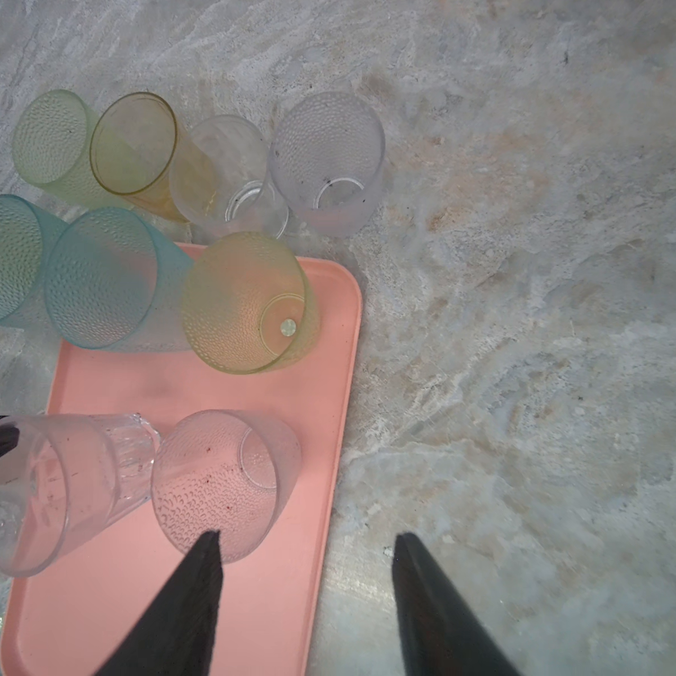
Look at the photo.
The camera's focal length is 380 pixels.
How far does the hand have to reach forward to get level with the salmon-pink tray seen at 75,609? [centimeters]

13.7

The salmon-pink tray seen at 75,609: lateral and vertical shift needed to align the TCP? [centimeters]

left: 20.1, then down: 26.0

